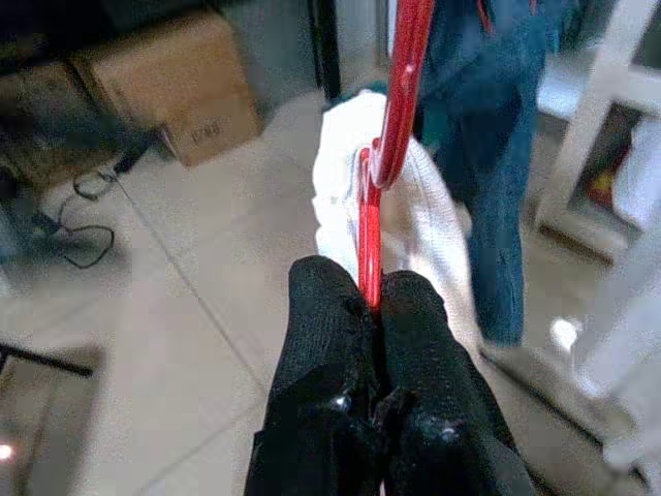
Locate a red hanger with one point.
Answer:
(390, 134)

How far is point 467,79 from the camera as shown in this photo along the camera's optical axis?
15.10 inches

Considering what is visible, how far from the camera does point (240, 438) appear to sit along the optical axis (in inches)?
34.25

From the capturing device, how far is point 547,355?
36.99 inches

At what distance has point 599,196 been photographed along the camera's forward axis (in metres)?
1.06

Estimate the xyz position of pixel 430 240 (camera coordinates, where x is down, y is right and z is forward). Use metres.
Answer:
(-0.001, 0.032, 0.136)

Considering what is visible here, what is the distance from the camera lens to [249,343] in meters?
1.02

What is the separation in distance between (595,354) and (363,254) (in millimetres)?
615

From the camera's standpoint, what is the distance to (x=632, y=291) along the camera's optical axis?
20.07 inches

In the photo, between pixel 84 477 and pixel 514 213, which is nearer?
pixel 514 213

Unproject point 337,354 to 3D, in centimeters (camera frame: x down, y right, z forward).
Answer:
(1.7, 0.1, 6.3)

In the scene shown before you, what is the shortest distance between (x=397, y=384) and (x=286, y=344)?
0.063ft

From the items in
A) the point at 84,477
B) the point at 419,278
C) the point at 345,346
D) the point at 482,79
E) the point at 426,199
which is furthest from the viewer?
the point at 84,477

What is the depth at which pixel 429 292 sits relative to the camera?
0.274ft

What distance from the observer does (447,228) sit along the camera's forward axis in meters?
0.14

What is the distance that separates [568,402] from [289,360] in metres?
1.00

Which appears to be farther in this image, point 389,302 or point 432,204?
point 432,204

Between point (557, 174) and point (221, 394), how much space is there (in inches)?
38.43
